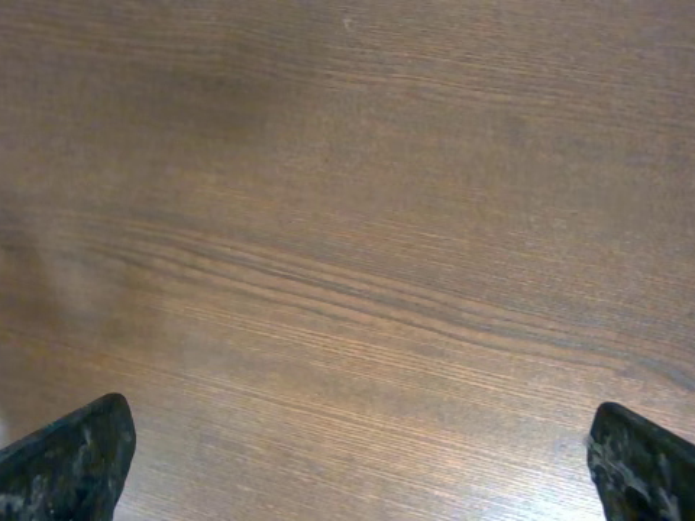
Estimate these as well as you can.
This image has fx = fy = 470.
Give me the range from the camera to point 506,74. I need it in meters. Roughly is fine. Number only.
0.34
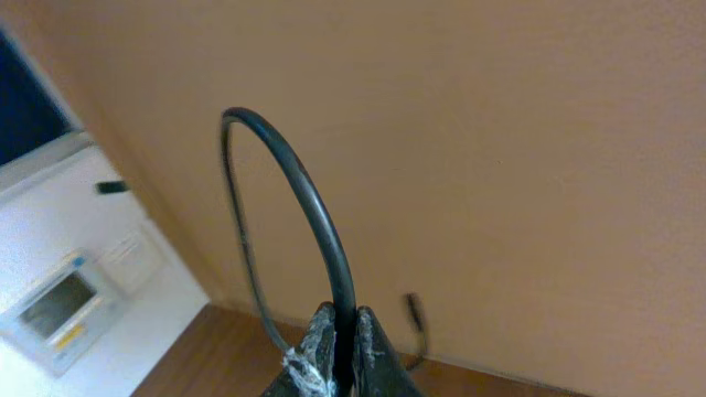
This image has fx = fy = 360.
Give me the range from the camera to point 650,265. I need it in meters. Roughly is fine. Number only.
0.31
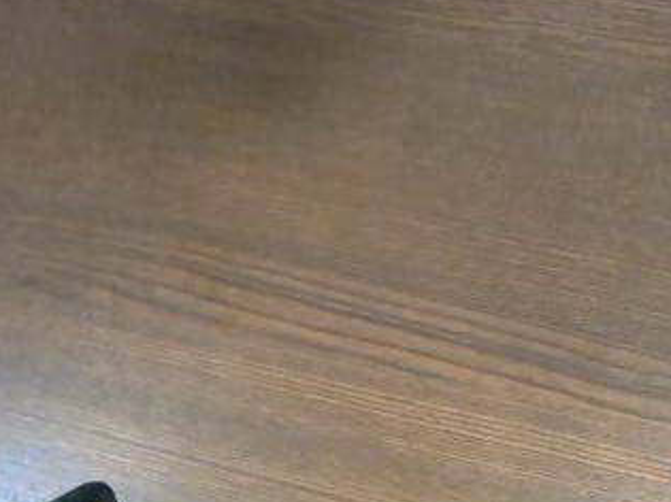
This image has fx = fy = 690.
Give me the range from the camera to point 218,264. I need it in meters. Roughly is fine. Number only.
0.38
